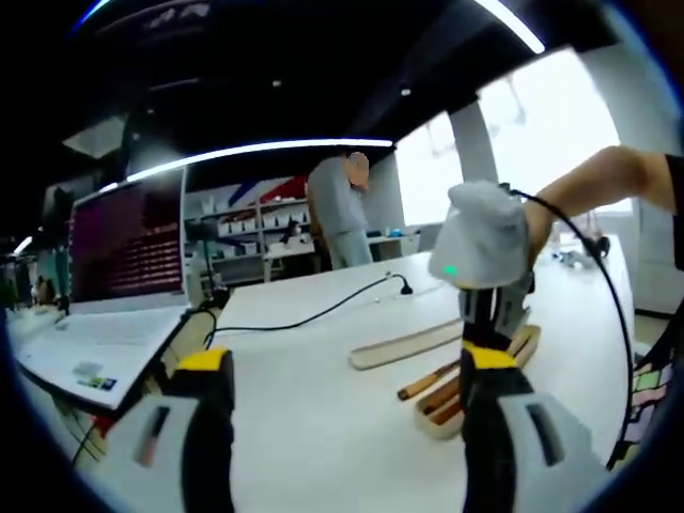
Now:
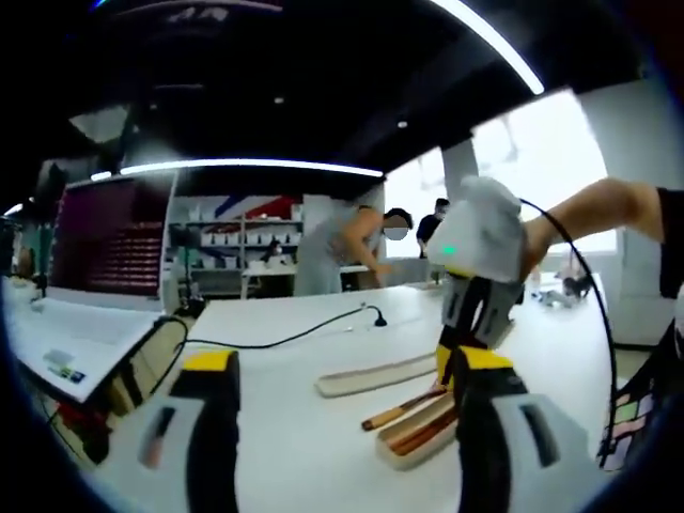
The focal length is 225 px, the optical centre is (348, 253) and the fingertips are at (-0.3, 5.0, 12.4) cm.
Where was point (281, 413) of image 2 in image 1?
[314, 389]
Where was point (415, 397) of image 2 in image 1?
[449, 363]
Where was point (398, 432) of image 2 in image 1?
[434, 400]
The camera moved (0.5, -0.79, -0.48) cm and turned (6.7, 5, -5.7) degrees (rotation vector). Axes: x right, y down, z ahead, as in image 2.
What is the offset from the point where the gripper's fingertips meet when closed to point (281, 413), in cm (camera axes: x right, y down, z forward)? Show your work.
Match in image 1: (314, 389)
Lens distortion: too large to triangulate
Depth by eye ≈ 22.9 cm
Right of the camera ≈ -8.7 cm
Down from the camera ≈ 20.7 cm
Offset = (right, down, depth) - fingertips = (-8.7, 20.7, 22.9) - (-0.3, 5.0, 12.4) = (-8.4, 15.7, 10.5) cm
Between the fingers? no
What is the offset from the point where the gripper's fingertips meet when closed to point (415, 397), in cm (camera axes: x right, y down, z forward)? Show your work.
Match in image 1: (449, 363)
Lens distortion: too large to triangulate
Depth by eye ≈ 25.9 cm
Right of the camera ≈ 9.4 cm
Down from the camera ≈ 20.3 cm
Offset = (right, down, depth) - fingertips = (9.4, 20.3, 25.9) - (-0.3, 5.0, 12.4) = (9.7, 15.3, 13.5) cm
Between the fingers? no
